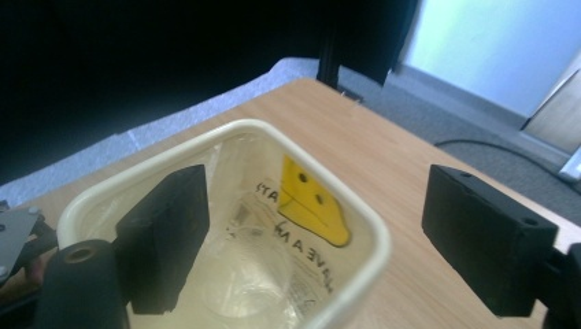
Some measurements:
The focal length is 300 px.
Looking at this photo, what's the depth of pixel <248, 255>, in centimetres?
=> 29.7 centimetres
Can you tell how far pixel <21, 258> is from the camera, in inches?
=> 9.7 inches
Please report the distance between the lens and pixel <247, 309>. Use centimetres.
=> 27.8 centimetres
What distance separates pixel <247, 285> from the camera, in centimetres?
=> 29.0 centimetres
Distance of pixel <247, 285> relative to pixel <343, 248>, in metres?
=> 0.121 metres
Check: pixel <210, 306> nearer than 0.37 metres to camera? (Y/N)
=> Y
